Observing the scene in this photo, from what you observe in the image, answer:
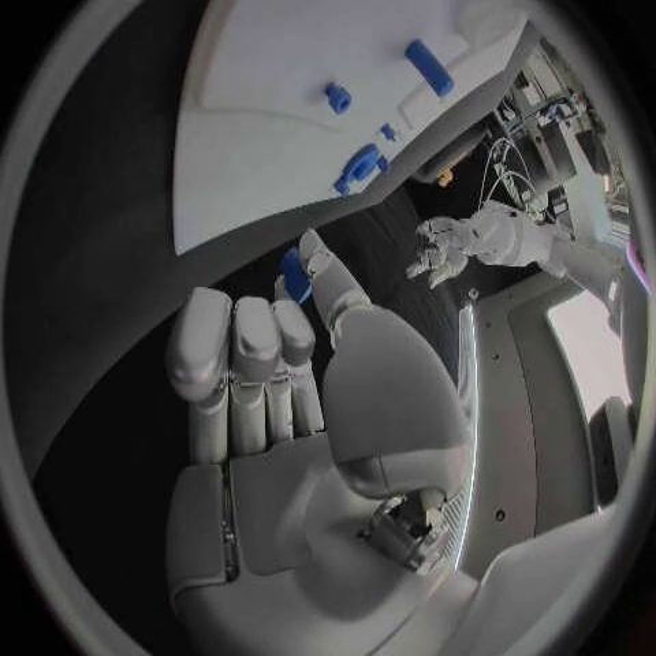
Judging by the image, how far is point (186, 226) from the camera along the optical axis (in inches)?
4.30

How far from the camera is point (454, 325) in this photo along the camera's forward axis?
200.1cm

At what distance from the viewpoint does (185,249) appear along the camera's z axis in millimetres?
128

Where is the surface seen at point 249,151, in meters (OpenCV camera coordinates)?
(-0.049, -0.095, 0.096)

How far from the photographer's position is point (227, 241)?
187 millimetres

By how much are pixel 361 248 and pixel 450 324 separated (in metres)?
1.578

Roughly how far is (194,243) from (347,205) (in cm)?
39.1

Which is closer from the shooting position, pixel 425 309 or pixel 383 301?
pixel 383 301

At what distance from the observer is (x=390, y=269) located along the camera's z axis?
46.53 inches

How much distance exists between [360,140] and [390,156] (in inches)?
5.94

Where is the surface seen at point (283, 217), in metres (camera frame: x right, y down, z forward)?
(-0.056, -0.127, 0.246)

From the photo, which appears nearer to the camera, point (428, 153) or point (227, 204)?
point (227, 204)

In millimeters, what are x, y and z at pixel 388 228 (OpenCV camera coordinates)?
(558, -662, 1405)

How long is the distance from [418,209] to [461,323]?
158.9cm

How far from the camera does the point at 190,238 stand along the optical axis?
124 mm

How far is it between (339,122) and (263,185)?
0.083 meters

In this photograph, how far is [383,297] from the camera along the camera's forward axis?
102.4 centimetres

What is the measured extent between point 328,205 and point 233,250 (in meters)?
0.209

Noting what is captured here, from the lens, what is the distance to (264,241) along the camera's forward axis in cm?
26.5

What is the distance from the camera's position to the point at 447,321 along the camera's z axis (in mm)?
1804

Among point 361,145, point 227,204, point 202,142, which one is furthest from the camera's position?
point 361,145

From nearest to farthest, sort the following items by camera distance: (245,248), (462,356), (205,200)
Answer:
(205,200) → (245,248) → (462,356)

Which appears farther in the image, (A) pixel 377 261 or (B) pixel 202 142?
(A) pixel 377 261
